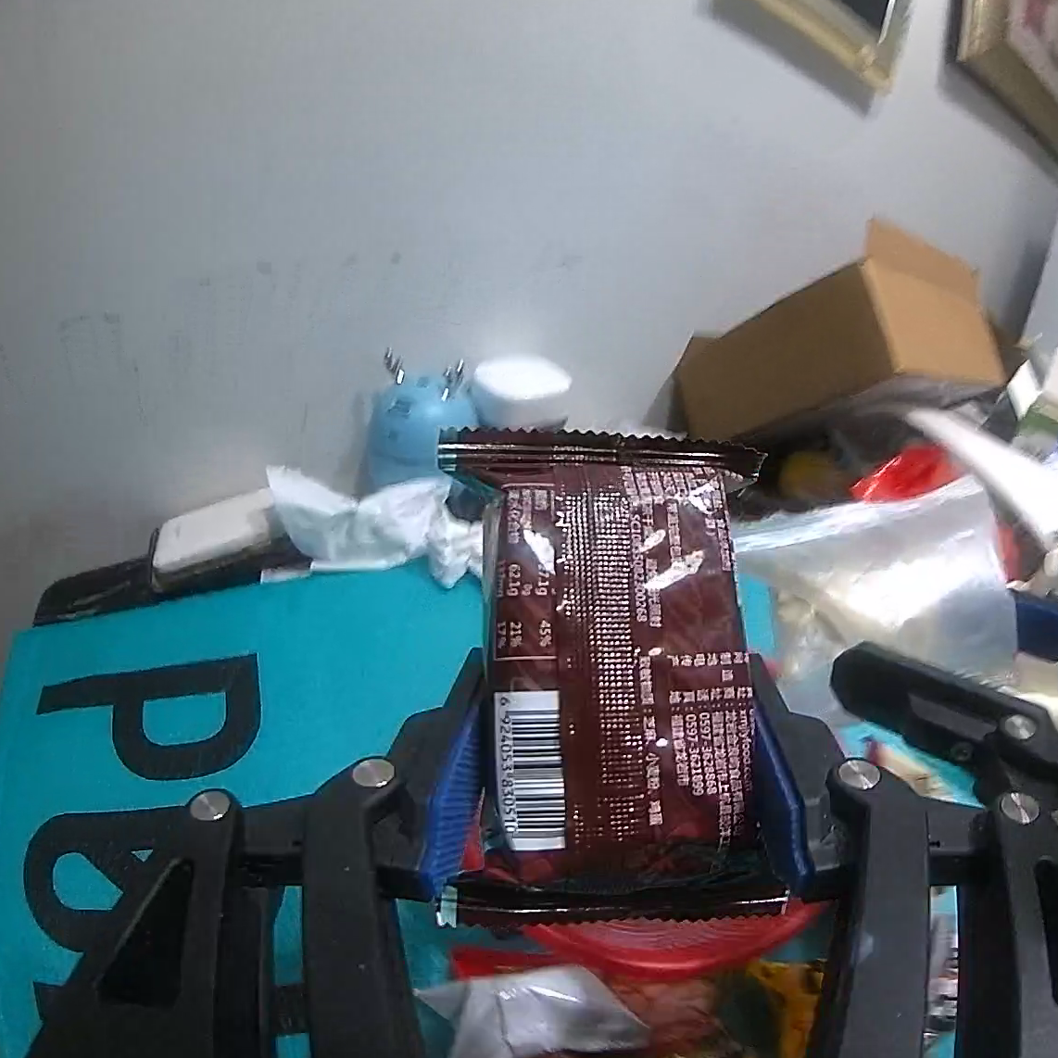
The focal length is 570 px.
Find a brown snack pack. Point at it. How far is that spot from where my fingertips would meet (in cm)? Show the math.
Where the fingertips would meet: at (608, 666), depth ≈ 13.1 cm
Brown snack pack: at (614, 642), depth ≈ 9.4 cm
Forward = object depth − fingertip depth = 9.4 − 13.1 = -3.7 cm
Right of the fingertips ≈ 0.1 cm
Down from the fingertips ≈ -1.4 cm
Distance = √(forward² + right² + down²) = √((-3.7)² + 0.1² + (-1.4)²) = 4.0 cm
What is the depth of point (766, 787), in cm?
8.5
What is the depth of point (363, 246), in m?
0.333
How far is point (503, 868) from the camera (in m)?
0.081
